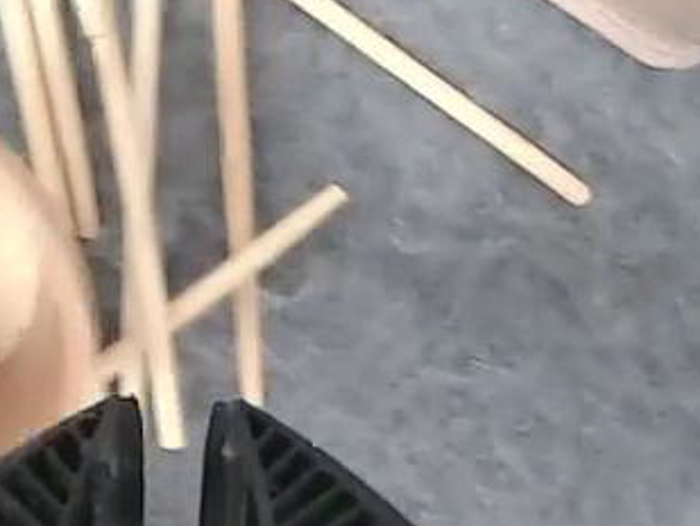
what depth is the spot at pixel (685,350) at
10.7 inches
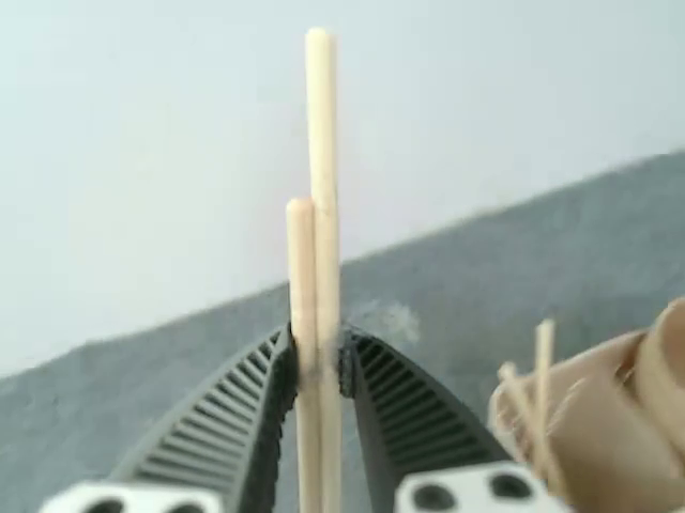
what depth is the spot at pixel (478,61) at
15.6 inches
